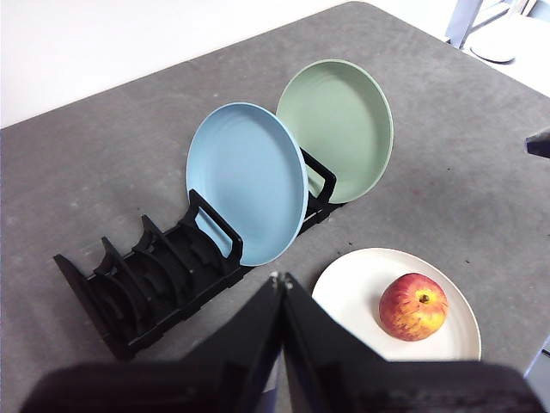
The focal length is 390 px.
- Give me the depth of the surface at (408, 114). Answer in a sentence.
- The picture puts the surface at (408, 114) at a depth of 77.0 cm.
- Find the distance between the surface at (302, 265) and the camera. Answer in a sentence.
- The surface at (302, 265) sits 53.8 cm from the camera.
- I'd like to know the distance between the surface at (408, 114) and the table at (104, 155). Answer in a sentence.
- From the surface at (408, 114) to the table at (104, 155) it is 56.4 cm.
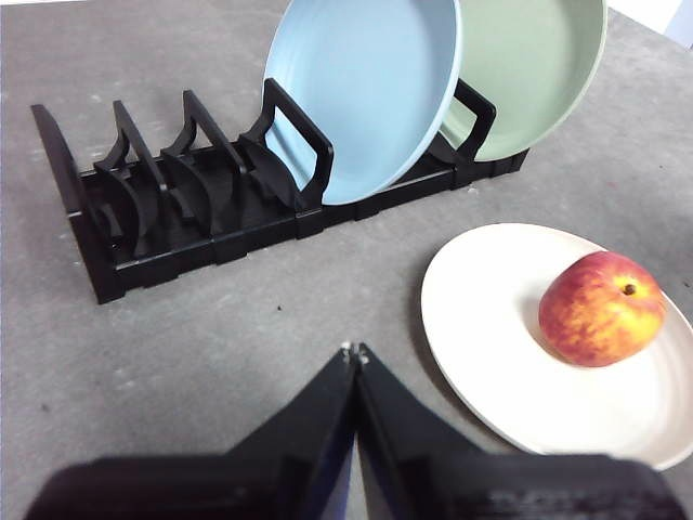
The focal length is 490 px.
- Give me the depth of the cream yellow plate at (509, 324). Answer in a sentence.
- The picture puts the cream yellow plate at (509, 324) at a depth of 36.4 cm.
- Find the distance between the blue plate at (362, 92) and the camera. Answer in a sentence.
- The blue plate at (362, 92) sits 40.1 cm from the camera.
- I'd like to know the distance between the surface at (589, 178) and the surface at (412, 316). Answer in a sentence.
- From the surface at (589, 178) to the surface at (412, 316) it is 29.1 cm.
